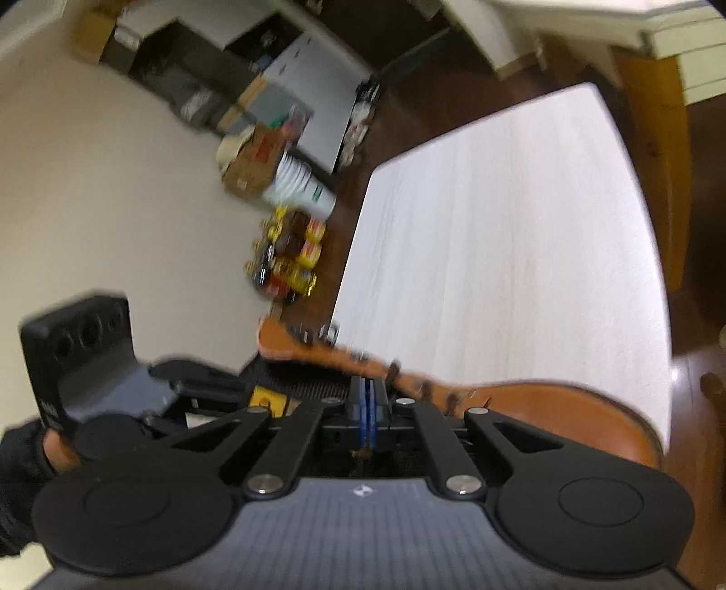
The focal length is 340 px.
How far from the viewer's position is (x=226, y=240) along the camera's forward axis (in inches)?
68.02

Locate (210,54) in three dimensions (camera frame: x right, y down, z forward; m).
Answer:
(-0.976, -1.583, 1.502)

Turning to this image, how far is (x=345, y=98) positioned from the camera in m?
2.278

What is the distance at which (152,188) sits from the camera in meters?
1.427

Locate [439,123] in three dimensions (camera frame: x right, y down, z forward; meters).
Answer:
(0.386, -0.987, 1.594)

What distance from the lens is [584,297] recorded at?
218 mm

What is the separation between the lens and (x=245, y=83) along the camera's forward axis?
1727mm

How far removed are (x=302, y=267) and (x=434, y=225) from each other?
146.5cm

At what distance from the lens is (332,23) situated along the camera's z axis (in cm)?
210.8

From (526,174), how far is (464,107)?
5.014 ft

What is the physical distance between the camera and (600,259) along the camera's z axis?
0.218 metres

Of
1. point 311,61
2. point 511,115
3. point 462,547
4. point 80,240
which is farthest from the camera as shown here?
point 311,61

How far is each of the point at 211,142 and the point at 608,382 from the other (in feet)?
7.095

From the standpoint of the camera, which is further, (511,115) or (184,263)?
(184,263)

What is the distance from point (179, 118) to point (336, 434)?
2183mm

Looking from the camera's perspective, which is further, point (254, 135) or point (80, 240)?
point (254, 135)

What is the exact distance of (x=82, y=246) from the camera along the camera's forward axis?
1.123 metres

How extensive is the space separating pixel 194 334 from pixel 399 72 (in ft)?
8.153

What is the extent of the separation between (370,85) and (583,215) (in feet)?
9.267

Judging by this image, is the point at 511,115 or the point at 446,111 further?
the point at 446,111

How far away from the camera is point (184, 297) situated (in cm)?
149.9

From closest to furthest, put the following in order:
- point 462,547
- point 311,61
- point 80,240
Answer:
point 462,547 → point 80,240 → point 311,61

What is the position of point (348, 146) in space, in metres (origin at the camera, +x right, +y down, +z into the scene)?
(-0.125, -1.089, 2.111)
